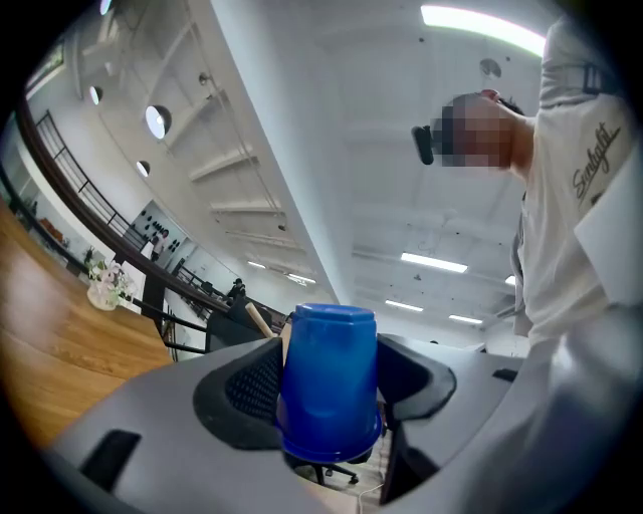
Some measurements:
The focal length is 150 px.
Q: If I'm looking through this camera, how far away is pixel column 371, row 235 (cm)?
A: The camera is separated from pixel column 371, row 235 by 369.3 cm.
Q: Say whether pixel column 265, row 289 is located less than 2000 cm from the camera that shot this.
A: yes
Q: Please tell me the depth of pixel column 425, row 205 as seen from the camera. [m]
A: Pixel column 425, row 205 has a depth from the camera of 2.504 m.
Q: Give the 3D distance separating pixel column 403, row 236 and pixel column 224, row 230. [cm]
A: Taking depth into account, pixel column 403, row 236 and pixel column 224, row 230 are 741.7 cm apart.
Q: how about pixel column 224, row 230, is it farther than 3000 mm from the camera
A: yes
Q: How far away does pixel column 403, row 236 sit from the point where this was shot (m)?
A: Pixel column 403, row 236 sits 3.305 m from the camera.
